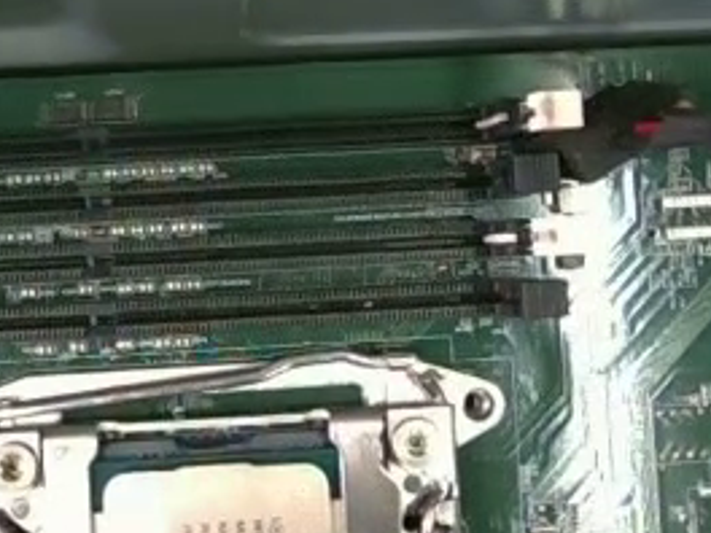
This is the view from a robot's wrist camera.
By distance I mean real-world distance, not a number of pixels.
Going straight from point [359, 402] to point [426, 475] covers 0.7 inches.
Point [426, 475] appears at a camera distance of 7.4 inches.
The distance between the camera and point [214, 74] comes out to 7.4 inches.
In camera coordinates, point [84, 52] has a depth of 7.1 inches.
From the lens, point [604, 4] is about 6.8 inches away.
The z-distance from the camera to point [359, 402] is 7.4 inches.
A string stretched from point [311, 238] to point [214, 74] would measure 1.3 inches.
